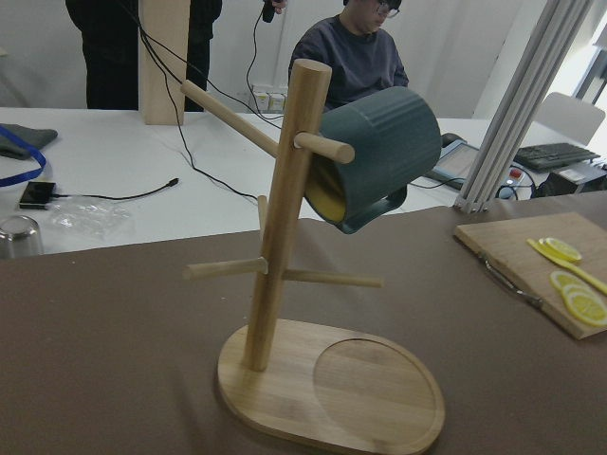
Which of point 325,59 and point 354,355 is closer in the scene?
point 354,355

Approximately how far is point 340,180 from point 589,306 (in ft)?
1.528

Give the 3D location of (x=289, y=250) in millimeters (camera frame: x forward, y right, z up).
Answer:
(345, -11, -16)

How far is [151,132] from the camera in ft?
3.465

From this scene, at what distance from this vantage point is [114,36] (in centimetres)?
129.3

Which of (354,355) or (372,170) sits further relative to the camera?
(354,355)

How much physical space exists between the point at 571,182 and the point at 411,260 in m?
0.791

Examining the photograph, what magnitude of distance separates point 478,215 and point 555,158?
2.763 ft

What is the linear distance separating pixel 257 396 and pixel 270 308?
8.8cm

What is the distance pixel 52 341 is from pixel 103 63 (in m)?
1.169

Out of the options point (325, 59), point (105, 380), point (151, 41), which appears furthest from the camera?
point (325, 59)

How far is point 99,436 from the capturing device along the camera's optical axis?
1.139ft

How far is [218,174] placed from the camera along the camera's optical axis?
0.952 metres

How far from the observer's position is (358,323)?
0.509 metres

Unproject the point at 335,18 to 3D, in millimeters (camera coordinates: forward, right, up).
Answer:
(1757, 124, 844)

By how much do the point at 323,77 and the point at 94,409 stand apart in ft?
1.049

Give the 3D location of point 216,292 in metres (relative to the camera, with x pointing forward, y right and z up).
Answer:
(0.506, -0.100, -0.071)

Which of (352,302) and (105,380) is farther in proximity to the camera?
(352,302)

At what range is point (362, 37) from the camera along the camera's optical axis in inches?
68.99

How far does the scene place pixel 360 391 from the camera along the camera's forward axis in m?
0.422

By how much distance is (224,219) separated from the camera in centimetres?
81.7

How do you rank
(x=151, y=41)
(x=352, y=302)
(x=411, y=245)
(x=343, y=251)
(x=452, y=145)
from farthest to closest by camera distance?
(x=452, y=145)
(x=151, y=41)
(x=411, y=245)
(x=343, y=251)
(x=352, y=302)

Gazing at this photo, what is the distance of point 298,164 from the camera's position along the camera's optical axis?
30.4 centimetres
